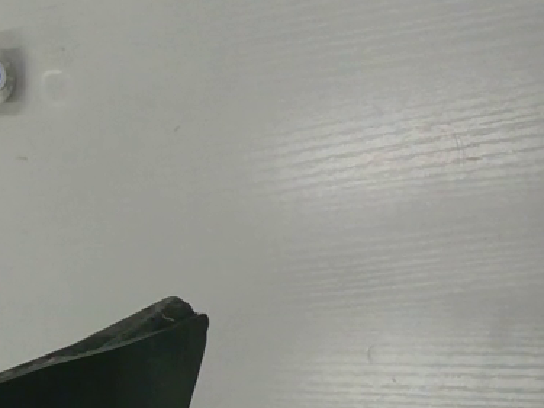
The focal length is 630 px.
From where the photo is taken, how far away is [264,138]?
31.4 cm

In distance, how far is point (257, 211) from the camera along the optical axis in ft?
1.040

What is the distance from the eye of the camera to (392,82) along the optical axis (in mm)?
281

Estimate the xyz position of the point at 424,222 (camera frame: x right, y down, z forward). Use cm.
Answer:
(6.9, 0.8, 27.4)

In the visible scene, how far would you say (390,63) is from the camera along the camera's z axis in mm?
282

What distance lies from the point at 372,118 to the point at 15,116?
0.726 feet

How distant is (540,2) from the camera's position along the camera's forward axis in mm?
248

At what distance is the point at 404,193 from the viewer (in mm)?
279

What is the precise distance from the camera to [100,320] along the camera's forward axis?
1.210 ft

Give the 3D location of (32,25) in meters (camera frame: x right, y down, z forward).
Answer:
(-0.131, -0.100, 0.388)

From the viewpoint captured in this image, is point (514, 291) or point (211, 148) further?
point (211, 148)

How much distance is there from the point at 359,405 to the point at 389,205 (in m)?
0.097

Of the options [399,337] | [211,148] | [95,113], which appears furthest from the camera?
[95,113]

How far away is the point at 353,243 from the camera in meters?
0.292

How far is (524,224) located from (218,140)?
6.20 inches

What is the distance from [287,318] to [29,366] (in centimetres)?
21.3

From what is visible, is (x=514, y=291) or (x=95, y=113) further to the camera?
(x=95, y=113)

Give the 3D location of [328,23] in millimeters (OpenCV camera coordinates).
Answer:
(28, -84, 297)

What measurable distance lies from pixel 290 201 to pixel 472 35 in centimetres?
11.4

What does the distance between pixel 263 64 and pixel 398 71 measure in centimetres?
7.0

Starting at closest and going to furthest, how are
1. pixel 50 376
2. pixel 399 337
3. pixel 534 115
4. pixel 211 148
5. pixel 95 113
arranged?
pixel 50 376, pixel 534 115, pixel 399 337, pixel 211 148, pixel 95 113

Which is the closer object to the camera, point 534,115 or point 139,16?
point 534,115

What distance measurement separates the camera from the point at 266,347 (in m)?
0.316
